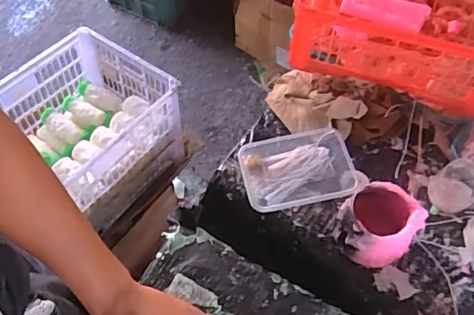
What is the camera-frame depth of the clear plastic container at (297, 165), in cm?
70.5
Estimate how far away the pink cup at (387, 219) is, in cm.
61.7
